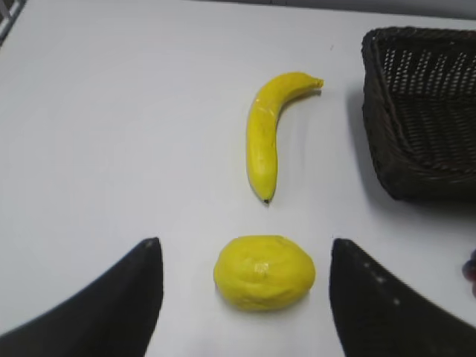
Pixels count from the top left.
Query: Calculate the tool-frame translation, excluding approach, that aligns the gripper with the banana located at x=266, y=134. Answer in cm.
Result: 2.4 right and 2.8 down
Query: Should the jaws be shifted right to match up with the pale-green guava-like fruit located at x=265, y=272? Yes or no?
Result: Yes
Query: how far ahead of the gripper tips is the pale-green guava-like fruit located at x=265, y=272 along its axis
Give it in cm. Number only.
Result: 13.3
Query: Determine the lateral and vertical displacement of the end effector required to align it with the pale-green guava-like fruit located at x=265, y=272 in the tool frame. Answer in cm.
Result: 1.6 right and 10.0 down
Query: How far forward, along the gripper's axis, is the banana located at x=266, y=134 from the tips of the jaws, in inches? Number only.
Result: 10.7
